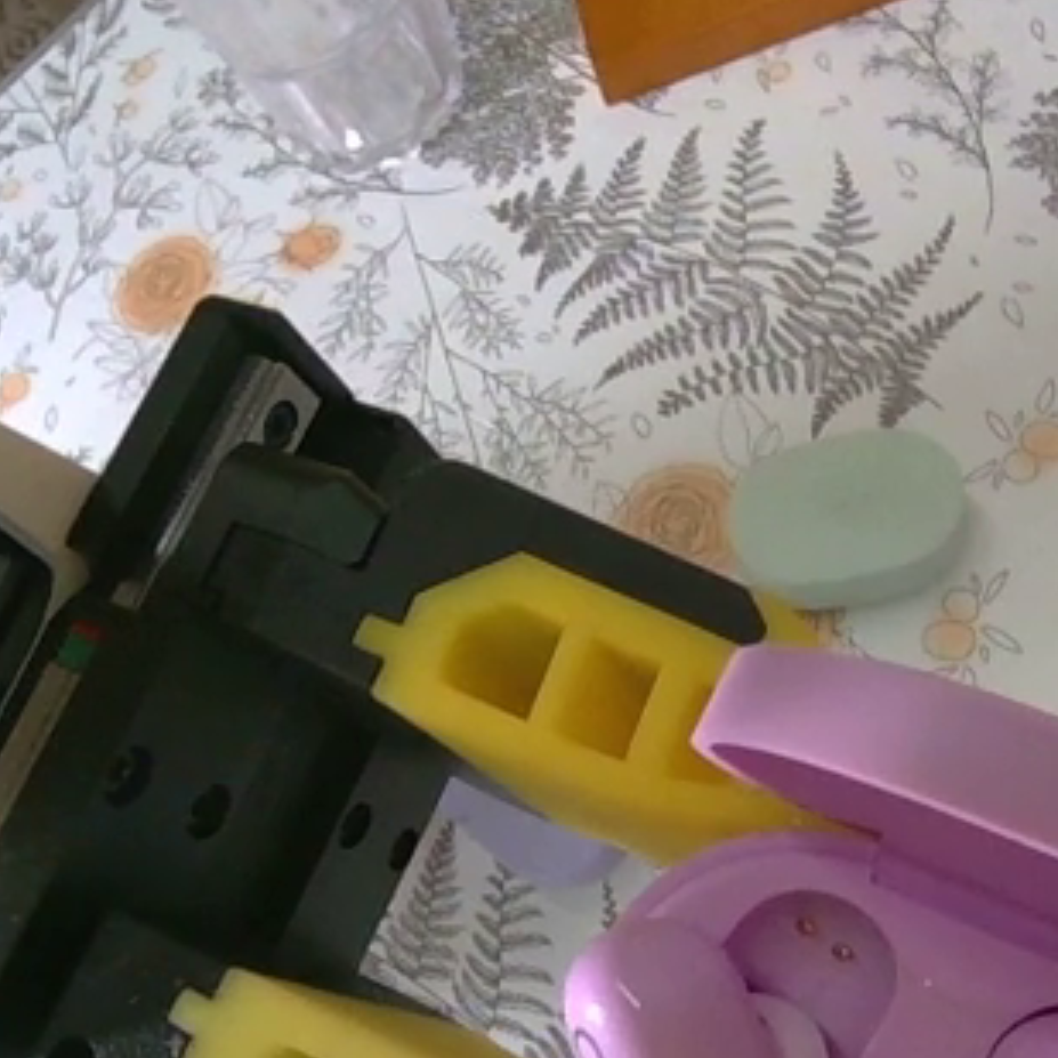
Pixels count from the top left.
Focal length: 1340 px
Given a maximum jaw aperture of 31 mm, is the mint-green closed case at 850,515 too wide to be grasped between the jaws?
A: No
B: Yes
B: Yes
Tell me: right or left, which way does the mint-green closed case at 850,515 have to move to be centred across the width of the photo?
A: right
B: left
B: left
